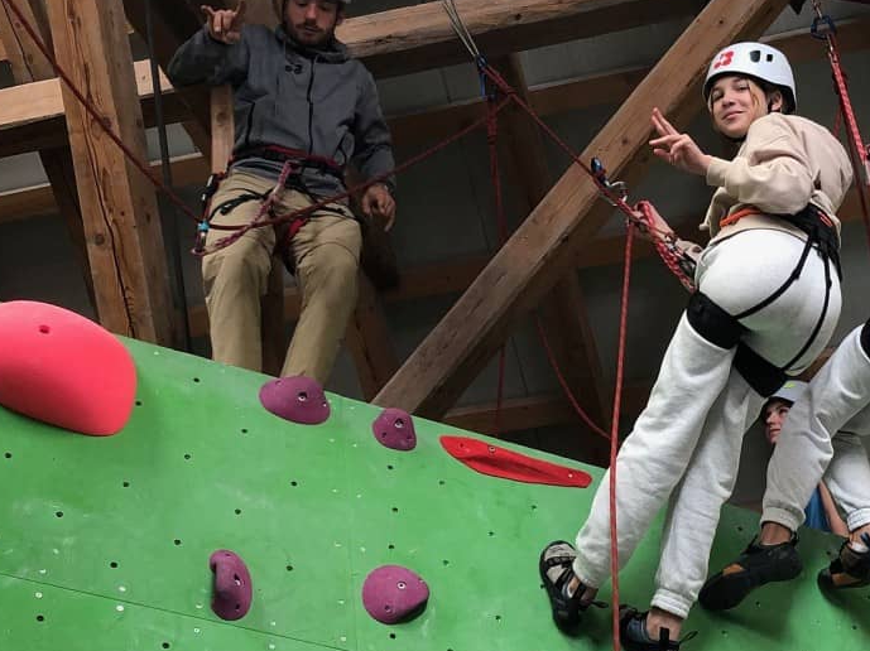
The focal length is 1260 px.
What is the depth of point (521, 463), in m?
2.576
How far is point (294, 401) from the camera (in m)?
2.338
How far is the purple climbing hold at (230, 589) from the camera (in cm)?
196.4
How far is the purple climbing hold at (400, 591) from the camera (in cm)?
215.8
